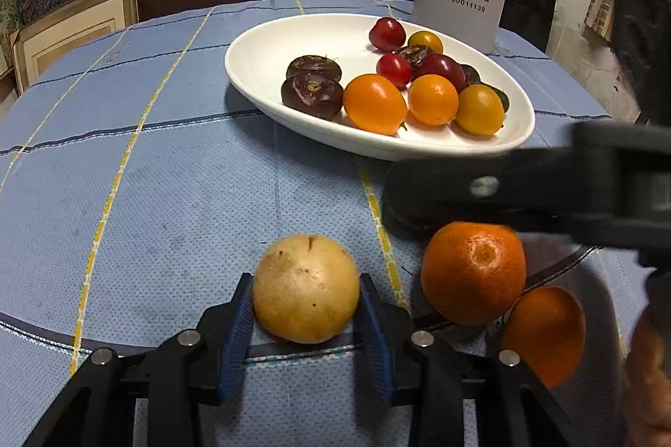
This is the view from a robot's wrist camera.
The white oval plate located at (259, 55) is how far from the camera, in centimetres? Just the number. 23.5
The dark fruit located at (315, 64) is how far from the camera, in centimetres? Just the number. 20.3
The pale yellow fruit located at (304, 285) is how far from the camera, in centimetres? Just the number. 9.9
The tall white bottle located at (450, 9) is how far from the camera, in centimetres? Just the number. 30.6
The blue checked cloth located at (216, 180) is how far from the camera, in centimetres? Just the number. 16.9
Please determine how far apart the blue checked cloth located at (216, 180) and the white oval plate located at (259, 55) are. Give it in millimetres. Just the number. 137
